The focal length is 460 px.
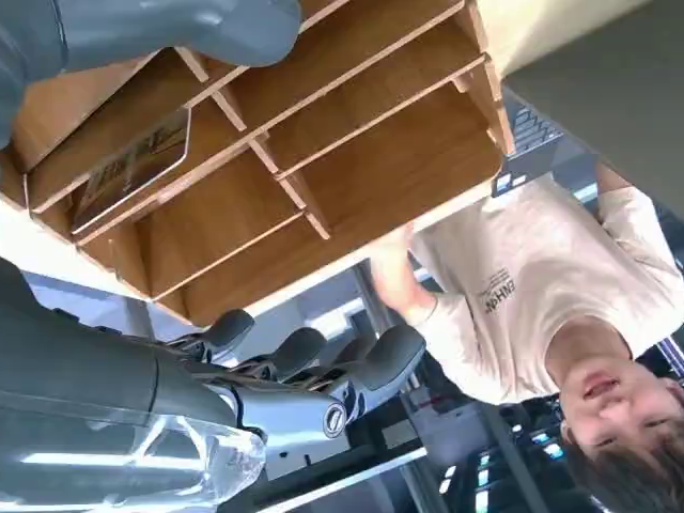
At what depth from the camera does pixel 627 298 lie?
810 mm

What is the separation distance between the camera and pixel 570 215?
873mm

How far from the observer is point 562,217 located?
2.851 feet

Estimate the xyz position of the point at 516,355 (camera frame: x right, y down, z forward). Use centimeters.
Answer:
(29.9, 17.1, 82.3)

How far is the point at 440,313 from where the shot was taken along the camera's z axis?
0.824 metres

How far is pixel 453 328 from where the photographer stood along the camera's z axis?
829 mm

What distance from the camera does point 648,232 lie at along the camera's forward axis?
0.829m

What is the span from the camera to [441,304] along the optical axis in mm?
830

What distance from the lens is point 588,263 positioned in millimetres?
835

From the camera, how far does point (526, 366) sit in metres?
0.811
